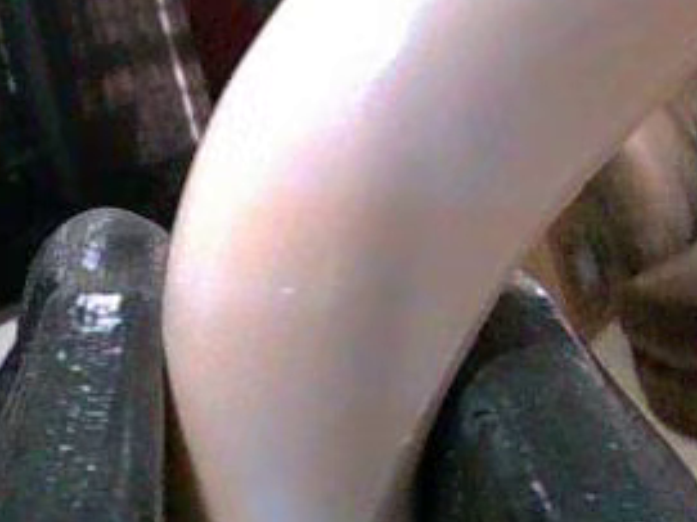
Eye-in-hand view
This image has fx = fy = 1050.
Q: camera to the curved pale pink handle at column 525, row 73 distance pls
A: 6.2 cm
Q: In this picture, how far from the camera is pixel column 55, row 410?
A: 6.1 cm
Q: Please give distance of pixel column 379, row 153 from the curved pale pink handle at column 525, row 73.
A: 1.0 cm
Q: Pixel column 379, row 153 is how far from the camera?
A: 6.2 cm
